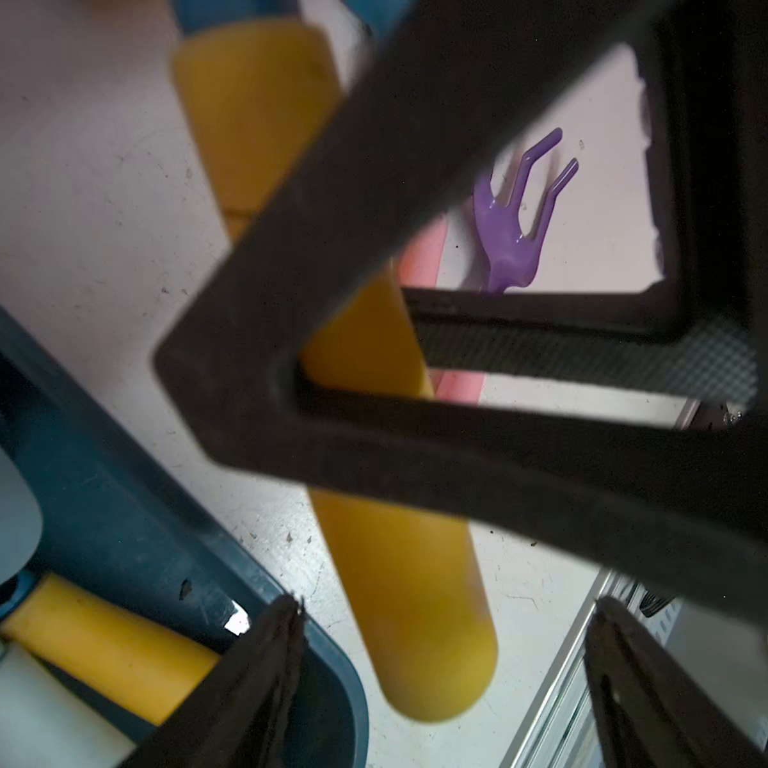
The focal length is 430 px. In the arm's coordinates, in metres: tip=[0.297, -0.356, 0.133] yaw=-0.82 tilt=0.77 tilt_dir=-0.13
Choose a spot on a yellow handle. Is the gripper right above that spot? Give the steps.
Yellow handle: at (143, 665)
Where the gripper would land: (442, 620)
Gap right in the image ≈ -0.052 m
Gap up in the image ≈ -0.037 m
Image right, in the arm's axes = (cos(yaw), sin(yaw)) = (cos(-0.82), sin(-0.82)) = (0.682, -0.731)
Image up, in the arm's axes = (-sin(yaw), cos(yaw)) = (0.731, 0.682)
Move = gap right × image right + gap up × image up = -0.052 × (0.682, -0.731) + (-0.037) × (0.731, 0.682) = (-0.063, 0.013) m
Target = tip + move = (0.297, -0.356) + (-0.063, 0.013) = (0.234, -0.343) m
Length of the move = √((-0.063)² + 0.013²) = 0.064 m
Lined up (within 0.02 m)? 0.064 ≥ 0.02, so no
